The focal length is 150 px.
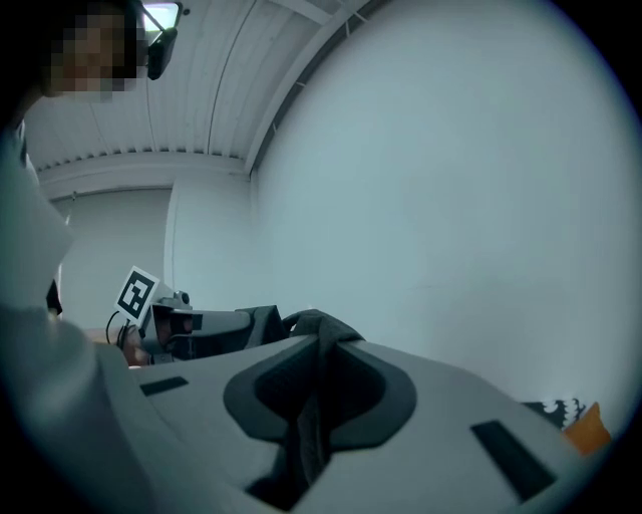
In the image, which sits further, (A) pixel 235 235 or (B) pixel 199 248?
(A) pixel 235 235

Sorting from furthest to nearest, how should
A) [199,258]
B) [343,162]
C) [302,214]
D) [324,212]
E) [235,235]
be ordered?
1. [235,235]
2. [199,258]
3. [302,214]
4. [324,212]
5. [343,162]

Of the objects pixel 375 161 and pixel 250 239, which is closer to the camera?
pixel 375 161

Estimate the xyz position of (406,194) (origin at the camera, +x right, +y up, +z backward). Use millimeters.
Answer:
(280, 213, -442)

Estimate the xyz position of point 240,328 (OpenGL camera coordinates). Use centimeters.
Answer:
(-10.6, -9.1, -17.1)

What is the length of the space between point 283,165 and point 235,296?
1.49m

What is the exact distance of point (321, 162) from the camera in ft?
2.62

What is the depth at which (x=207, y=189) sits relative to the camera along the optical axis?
158.9 centimetres

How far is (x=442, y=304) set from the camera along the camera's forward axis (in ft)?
1.17

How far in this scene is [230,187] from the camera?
1.78 meters

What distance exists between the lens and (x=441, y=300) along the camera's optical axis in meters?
0.36

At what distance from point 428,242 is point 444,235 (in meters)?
0.05

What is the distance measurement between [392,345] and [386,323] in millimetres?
87

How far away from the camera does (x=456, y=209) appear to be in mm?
325

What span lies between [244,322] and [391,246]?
0.48m

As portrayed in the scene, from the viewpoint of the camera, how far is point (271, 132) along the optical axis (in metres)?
1.49

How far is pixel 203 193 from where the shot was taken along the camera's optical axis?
1552mm

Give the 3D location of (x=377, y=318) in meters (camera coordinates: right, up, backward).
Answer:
(0.212, -0.232, -0.540)

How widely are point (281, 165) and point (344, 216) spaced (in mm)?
1034

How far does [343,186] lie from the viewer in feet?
2.19

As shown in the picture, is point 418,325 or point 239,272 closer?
point 418,325

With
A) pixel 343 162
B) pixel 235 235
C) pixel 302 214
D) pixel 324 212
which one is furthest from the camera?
pixel 235 235

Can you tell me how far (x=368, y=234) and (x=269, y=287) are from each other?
1.20m
